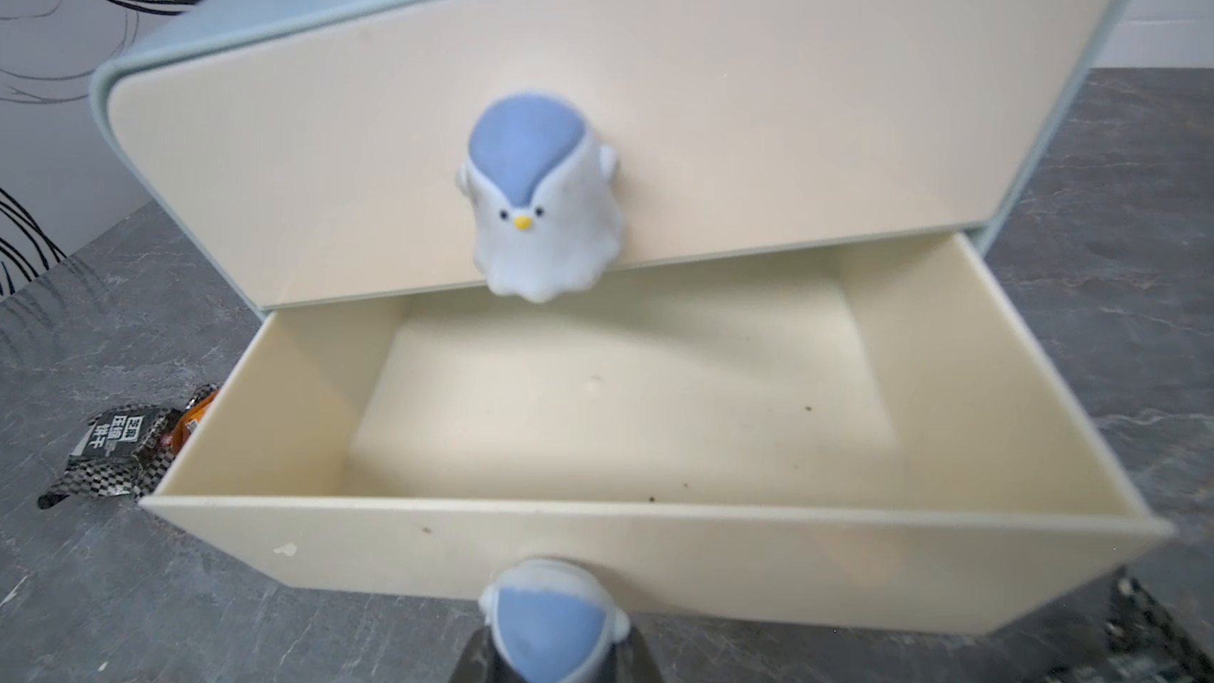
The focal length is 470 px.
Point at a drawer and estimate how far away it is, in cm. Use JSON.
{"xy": [801, 435], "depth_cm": 13.0}
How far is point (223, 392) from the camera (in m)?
0.12
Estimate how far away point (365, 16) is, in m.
0.08
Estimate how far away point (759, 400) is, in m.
0.14
